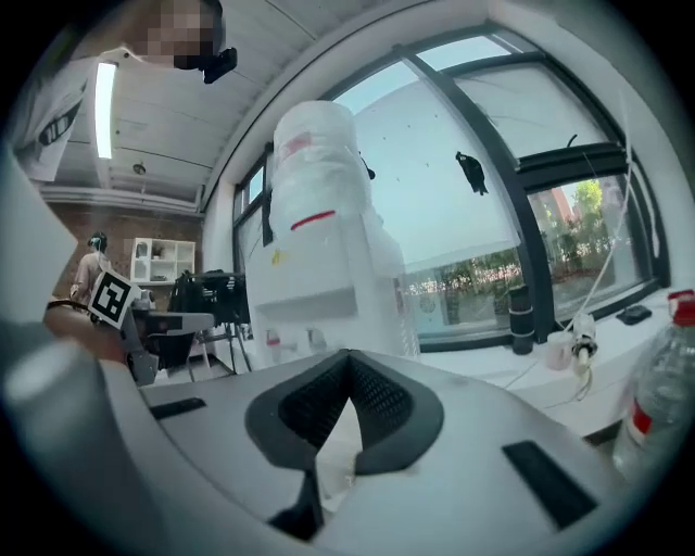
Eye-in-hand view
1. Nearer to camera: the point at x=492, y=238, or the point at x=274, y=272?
the point at x=274, y=272
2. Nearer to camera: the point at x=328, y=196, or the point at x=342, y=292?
the point at x=342, y=292
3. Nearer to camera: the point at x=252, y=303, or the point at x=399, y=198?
the point at x=252, y=303
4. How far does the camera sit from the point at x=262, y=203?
59.6 in
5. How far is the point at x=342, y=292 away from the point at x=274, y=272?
5.4 in
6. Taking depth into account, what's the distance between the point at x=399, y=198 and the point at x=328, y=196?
26.0 in
